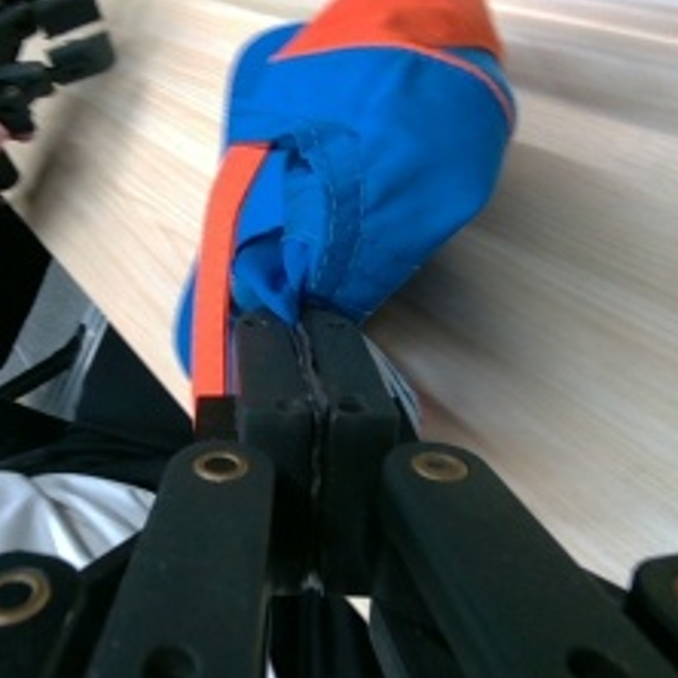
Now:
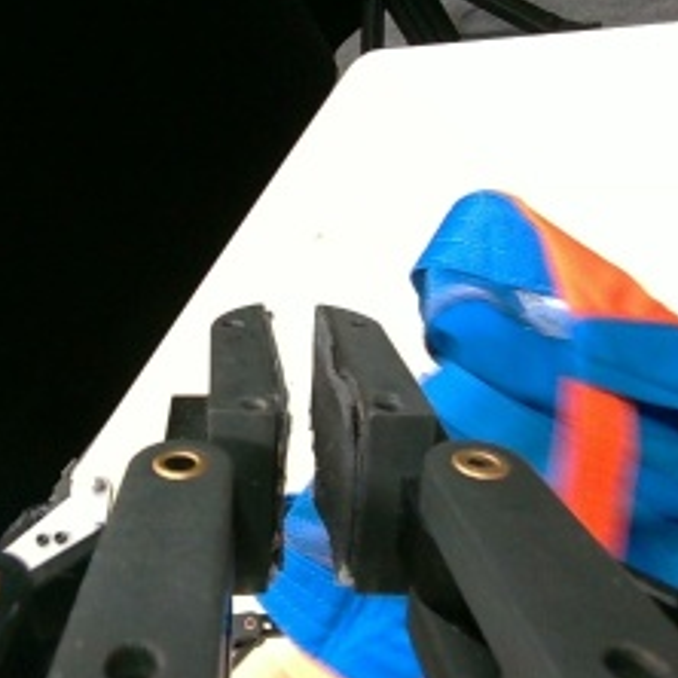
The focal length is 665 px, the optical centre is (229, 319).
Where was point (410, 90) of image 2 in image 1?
out of view
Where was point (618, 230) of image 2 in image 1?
out of view
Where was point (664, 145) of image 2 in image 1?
out of view
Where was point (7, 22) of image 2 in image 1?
out of view
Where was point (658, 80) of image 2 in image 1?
out of view
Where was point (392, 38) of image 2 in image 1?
out of view
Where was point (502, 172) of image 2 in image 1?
out of view
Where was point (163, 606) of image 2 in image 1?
on the gripper
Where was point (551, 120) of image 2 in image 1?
out of view
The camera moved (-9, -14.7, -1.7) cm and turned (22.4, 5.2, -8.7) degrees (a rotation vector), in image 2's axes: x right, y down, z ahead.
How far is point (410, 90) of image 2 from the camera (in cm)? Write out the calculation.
In image 1: out of view, so can't triangulate
Depth ≈ 57.4 cm
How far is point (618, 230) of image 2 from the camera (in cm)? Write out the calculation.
In image 1: out of view, so can't triangulate
Depth ≈ 38.6 cm
